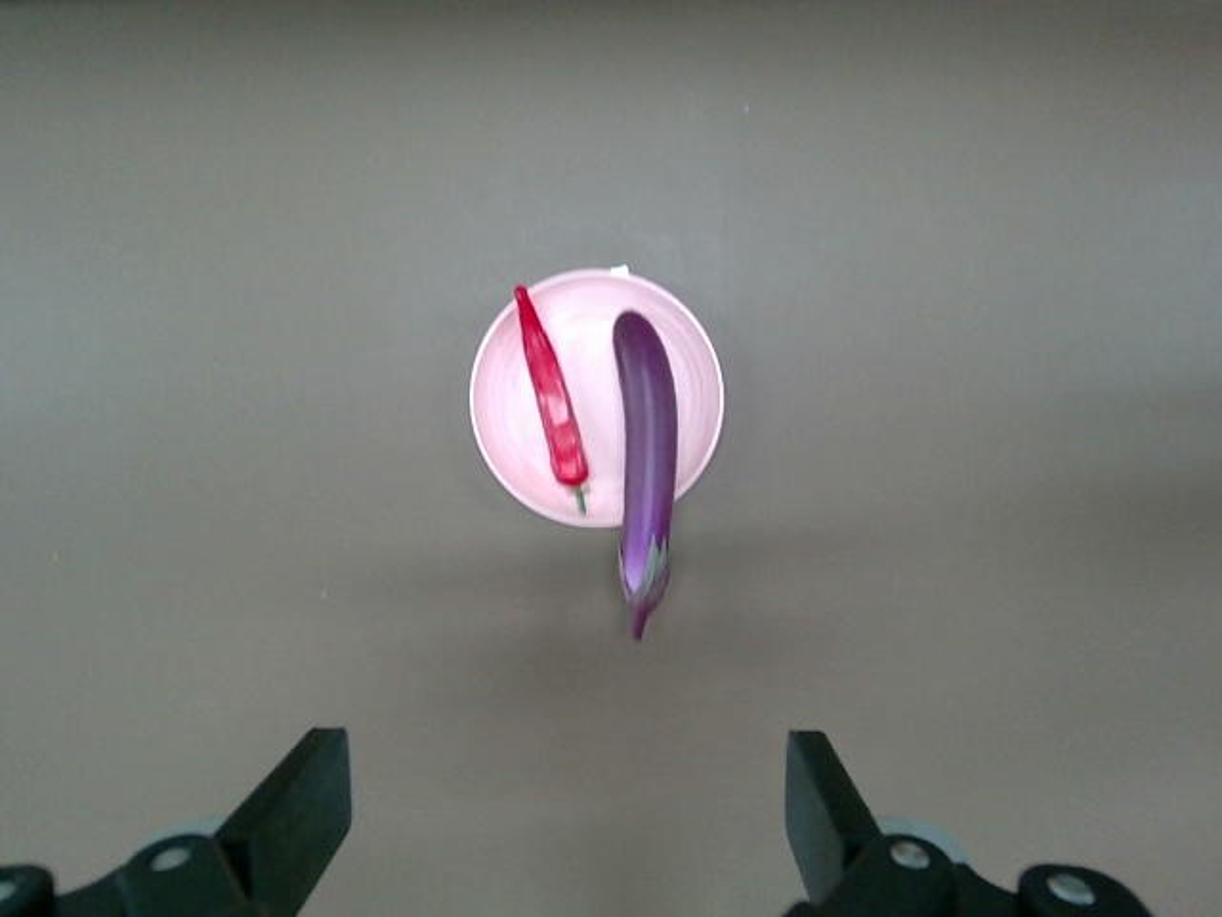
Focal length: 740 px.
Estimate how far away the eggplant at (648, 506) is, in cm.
56.6
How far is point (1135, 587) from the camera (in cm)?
62.1
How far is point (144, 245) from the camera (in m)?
0.591
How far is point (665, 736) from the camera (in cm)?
63.3
